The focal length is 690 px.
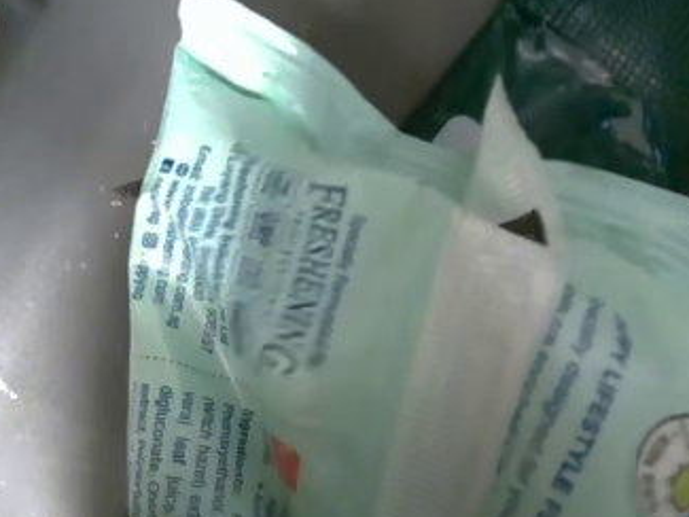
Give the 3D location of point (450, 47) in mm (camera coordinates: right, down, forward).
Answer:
(16, -31, 104)

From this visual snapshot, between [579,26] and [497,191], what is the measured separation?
38 mm

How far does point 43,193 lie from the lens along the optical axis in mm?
99

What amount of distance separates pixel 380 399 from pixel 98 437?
2.01 inches

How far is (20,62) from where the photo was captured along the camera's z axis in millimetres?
95

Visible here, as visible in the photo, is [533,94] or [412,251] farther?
[533,94]

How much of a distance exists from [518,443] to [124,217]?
0.064m

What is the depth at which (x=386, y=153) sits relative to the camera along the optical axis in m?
0.087

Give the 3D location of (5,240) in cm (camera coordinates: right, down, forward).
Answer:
(-4.9, -0.3, 9.8)

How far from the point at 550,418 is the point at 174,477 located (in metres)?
0.041

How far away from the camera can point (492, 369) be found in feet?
0.236

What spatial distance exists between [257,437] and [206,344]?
12 millimetres

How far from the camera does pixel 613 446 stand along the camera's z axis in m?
0.070

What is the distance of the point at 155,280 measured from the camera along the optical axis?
0.269ft

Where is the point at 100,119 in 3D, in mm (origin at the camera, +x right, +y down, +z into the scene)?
(-36, -20, 101)

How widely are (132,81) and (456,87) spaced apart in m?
0.048

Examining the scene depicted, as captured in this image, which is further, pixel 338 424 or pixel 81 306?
pixel 81 306

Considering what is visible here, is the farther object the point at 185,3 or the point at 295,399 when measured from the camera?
the point at 185,3

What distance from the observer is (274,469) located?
75 millimetres

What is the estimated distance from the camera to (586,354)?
0.072 m

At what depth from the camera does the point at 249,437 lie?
0.248ft
